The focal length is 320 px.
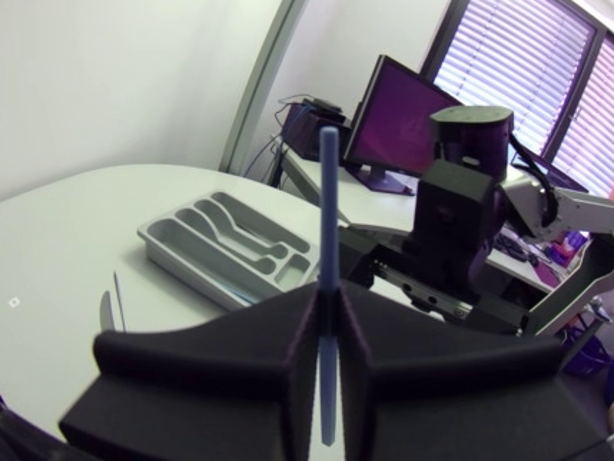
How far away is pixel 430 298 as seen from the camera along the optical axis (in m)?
0.20

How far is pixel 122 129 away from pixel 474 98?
2239 millimetres

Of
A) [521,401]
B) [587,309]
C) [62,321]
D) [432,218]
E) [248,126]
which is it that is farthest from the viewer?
[587,309]

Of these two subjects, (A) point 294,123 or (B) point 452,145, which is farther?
(A) point 294,123

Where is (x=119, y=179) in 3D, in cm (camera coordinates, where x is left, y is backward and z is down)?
(47.2, -70.9, -11.7)

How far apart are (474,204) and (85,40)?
0.77m

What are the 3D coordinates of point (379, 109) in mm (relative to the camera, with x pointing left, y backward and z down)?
(-289, -1206, -481)

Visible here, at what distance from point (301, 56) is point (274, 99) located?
0.33 meters

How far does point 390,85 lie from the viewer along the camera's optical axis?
116.6cm

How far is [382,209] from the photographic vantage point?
4.092 ft

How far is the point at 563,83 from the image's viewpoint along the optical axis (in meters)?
1.71

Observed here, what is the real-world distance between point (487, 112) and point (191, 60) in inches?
37.16

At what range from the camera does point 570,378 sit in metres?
1.72

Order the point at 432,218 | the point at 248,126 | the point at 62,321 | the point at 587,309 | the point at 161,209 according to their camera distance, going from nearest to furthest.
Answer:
the point at 432,218 → the point at 62,321 → the point at 161,209 → the point at 248,126 → the point at 587,309

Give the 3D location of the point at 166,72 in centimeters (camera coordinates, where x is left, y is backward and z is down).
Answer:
(42.0, -80.6, -45.2)

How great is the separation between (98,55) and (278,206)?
25.15 inches

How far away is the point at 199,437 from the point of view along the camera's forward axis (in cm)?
3.5

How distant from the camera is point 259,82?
2.879 feet

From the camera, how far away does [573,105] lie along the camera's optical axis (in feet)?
5.63

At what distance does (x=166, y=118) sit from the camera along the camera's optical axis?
92.4cm

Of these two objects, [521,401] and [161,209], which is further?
[161,209]

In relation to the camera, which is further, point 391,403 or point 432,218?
point 432,218

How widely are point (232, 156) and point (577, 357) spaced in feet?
8.73
